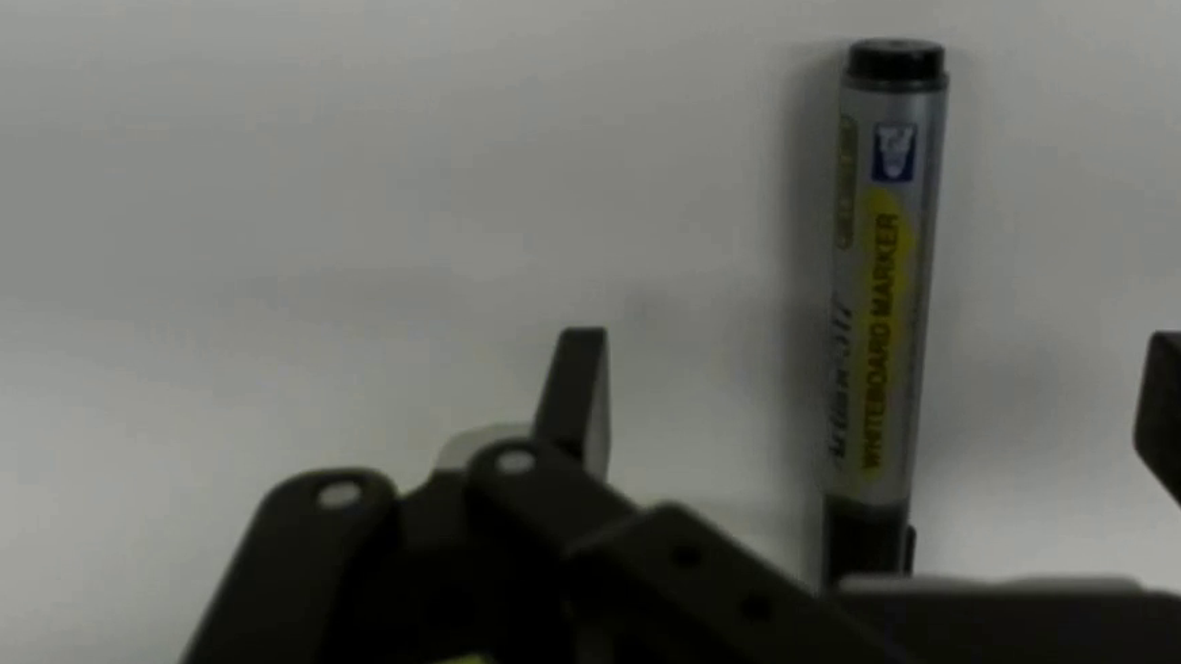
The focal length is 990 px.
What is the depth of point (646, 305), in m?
0.201
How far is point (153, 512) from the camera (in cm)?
21.5
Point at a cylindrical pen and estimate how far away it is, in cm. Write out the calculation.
Position in the image: (886, 298)
Endpoints: (829, 308), (927, 313)
Size in pixels = √((927 - 829)² + (313 - 308)²) = 98 px
Real size ≈ 1.8 cm
Depth = focal length × real size / size in pixels = 990 × 1.8 / 98 = 18.2 cm
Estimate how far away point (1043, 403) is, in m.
0.211
